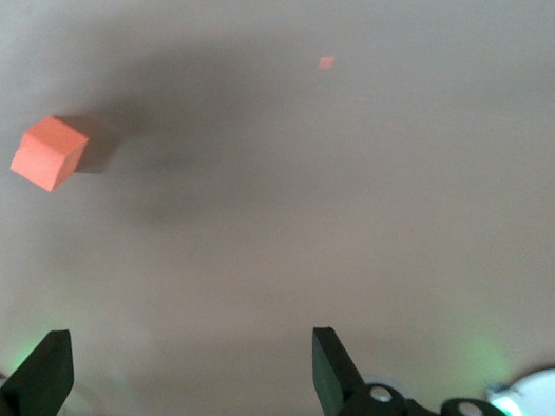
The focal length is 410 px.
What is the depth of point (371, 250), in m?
0.54
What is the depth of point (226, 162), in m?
0.53
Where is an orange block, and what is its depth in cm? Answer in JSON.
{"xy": [52, 147], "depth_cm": 49.9}
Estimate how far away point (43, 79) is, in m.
0.52
